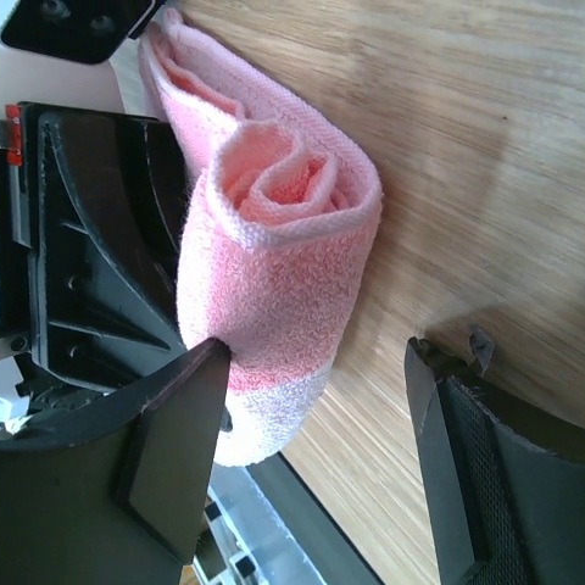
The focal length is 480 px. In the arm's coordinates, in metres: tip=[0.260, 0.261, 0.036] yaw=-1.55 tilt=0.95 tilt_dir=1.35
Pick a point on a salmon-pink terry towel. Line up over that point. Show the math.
Salmon-pink terry towel: pixel (283, 218)
Going straight down, the gripper lands at: (315, 349)
Error right in the image ≈ -0.005 m
Error up in the image ≈ 0.047 m
Image right, in the arm's axes = (cos(yaw), sin(yaw)) = (cos(-1.55), sin(-1.55)) = (0.021, -1.000)
Image up, in the arm's axes = (-sin(yaw), cos(yaw)) = (1.000, 0.021)
Move = error right × image right + error up × image up = -0.005 × (0.021, -1.000) + 0.047 × (1.000, 0.021) = (0.047, 0.006) m
Goal = tip + move = (0.260, 0.261) + (0.047, 0.006) = (0.307, 0.267) m
Distance to move = √(0.047² + 0.006²) = 0.047 m
Lined up already (within 0.02 m)? 0.047 ≥ 0.02, so no
